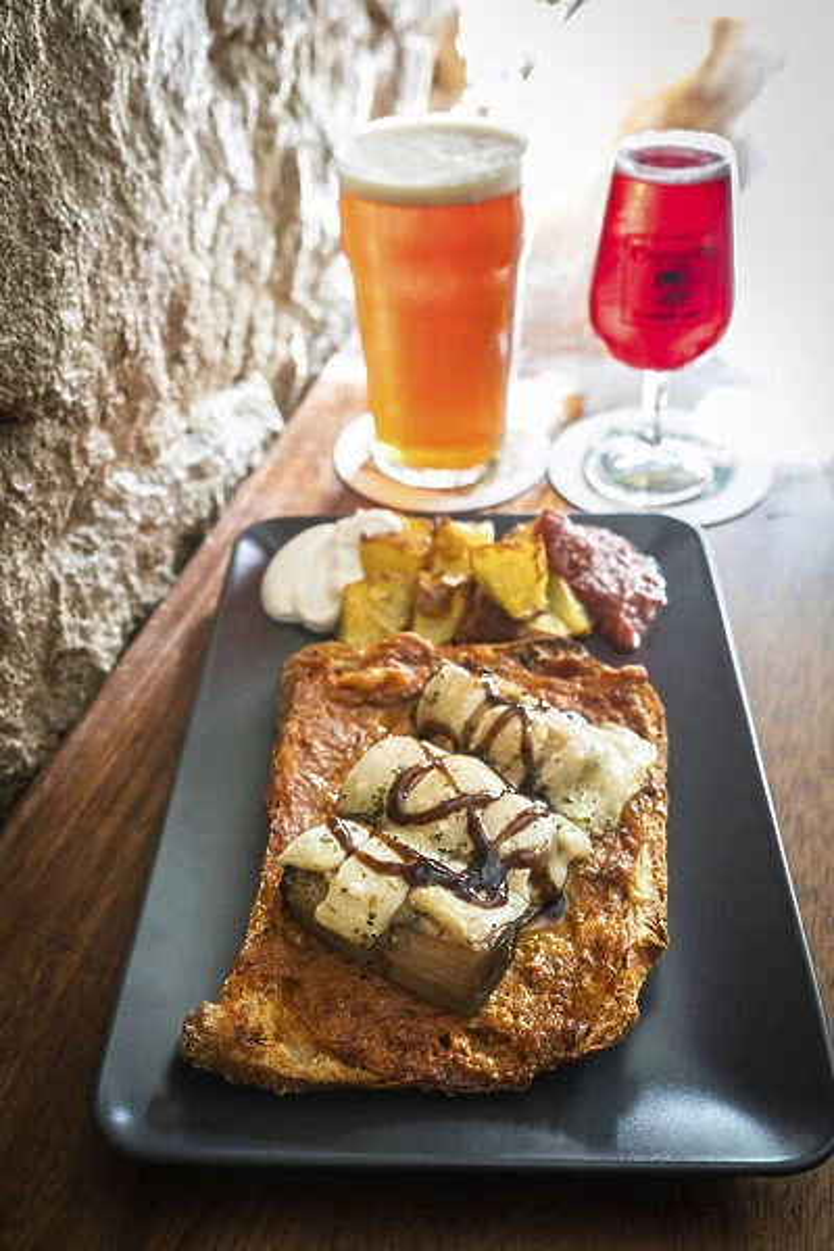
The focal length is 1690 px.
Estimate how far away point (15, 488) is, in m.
0.570
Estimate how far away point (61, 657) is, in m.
0.608
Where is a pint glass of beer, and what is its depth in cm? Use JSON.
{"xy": [432, 286], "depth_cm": 68.1}
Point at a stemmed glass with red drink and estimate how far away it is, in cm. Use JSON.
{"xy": [664, 299], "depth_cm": 67.5}
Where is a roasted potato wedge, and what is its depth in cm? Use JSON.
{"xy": [513, 574], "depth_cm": 61.5}
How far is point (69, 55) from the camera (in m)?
0.567
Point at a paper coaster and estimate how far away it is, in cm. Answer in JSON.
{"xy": [703, 511], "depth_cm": 70.4}
